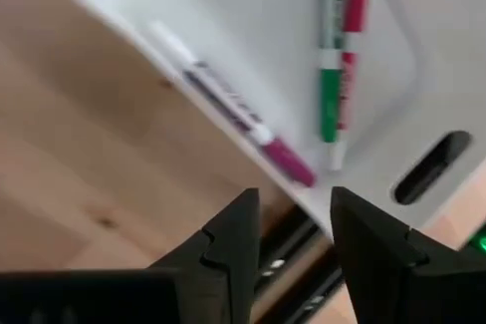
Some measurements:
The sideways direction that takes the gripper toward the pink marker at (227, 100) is left.
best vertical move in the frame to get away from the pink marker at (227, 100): down
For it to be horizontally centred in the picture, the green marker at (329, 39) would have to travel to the left.
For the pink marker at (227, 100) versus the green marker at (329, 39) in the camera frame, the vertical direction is down.
